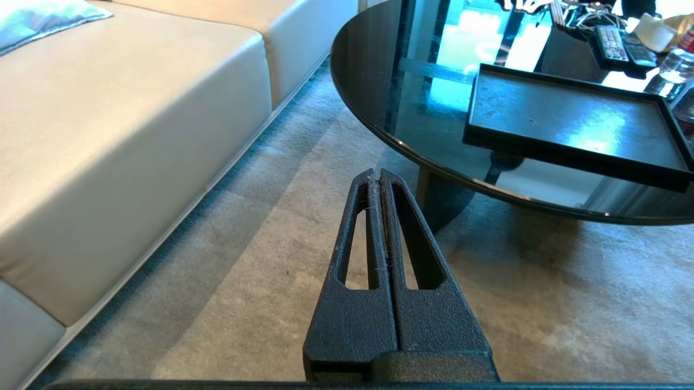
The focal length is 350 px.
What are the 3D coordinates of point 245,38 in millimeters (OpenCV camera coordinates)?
(-266, -436, 931)

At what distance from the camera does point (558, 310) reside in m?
0.864

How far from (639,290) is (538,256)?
249mm

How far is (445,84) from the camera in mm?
730

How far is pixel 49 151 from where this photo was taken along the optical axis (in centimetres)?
58.6

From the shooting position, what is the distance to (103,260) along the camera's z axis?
673 millimetres

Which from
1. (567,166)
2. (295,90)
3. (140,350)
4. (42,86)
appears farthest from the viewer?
(295,90)

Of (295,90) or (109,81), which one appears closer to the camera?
(109,81)

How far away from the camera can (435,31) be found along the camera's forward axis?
0.909 m

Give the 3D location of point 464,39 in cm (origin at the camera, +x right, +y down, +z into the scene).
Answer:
(29.8, -41.4, 88.7)

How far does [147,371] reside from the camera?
29.38 inches

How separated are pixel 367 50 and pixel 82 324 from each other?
83.2cm

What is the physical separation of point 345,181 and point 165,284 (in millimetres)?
583

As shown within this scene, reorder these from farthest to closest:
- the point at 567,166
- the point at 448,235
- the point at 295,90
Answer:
the point at 295,90 > the point at 448,235 > the point at 567,166

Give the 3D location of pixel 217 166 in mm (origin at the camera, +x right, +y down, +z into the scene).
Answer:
(-342, -96, 937)

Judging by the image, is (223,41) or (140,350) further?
(223,41)

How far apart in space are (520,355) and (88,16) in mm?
1359

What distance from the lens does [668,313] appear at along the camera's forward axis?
0.867 m

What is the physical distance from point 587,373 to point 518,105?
0.602 metres

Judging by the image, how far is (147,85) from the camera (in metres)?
0.723

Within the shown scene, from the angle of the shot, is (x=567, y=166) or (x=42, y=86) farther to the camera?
(x=42, y=86)

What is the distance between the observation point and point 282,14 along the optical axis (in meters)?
1.041

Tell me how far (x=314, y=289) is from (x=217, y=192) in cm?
46.4
